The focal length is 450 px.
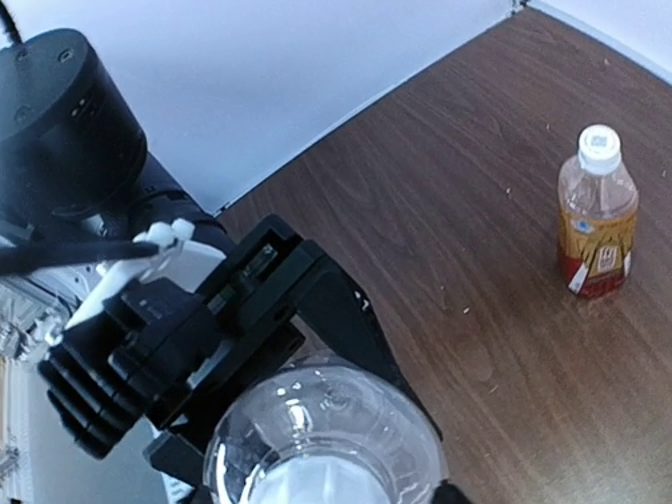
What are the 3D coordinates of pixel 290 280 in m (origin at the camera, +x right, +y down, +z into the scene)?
(-0.016, 0.010, 0.153)

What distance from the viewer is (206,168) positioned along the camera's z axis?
680mm

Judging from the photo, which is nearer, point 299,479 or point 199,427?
point 299,479

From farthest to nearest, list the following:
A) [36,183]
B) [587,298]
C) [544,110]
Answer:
1. [544,110]
2. [587,298]
3. [36,183]

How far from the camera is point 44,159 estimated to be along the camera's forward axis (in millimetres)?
132

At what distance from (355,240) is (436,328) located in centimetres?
15.9

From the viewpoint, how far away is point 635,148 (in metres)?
0.443

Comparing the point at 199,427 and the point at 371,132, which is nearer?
the point at 199,427

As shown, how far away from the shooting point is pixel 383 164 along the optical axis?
1.966 ft

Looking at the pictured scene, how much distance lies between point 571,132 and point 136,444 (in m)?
0.694

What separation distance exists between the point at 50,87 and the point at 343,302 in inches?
4.96

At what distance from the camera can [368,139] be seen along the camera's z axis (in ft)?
2.086

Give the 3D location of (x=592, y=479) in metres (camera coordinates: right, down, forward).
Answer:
(0.223, 0.192, 0.312)

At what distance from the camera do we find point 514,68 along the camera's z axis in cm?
58.6

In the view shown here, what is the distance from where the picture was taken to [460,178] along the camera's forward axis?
0.533m

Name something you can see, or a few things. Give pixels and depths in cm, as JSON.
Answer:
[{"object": "amber bottle", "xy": [596, 212], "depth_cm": 29.4}]

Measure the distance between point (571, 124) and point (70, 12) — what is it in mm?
641

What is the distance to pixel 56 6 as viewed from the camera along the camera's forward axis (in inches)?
16.98
